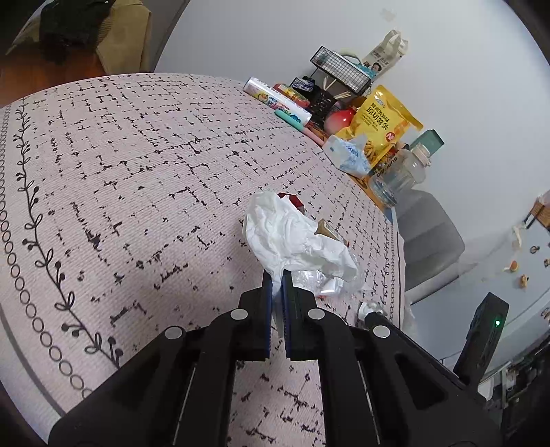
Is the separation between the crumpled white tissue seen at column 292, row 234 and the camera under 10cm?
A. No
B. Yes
A
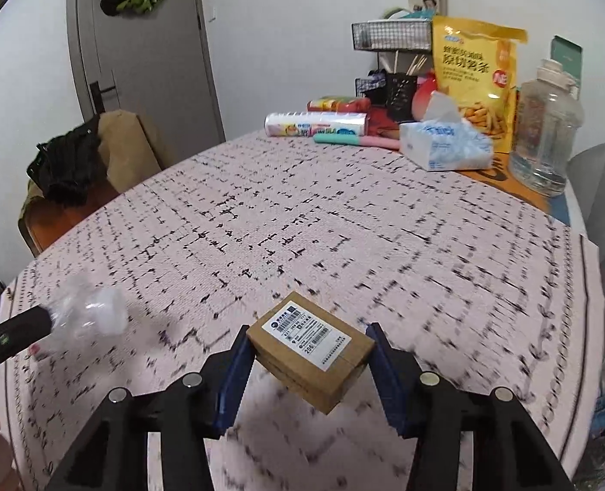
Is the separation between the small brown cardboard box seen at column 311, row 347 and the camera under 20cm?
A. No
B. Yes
B
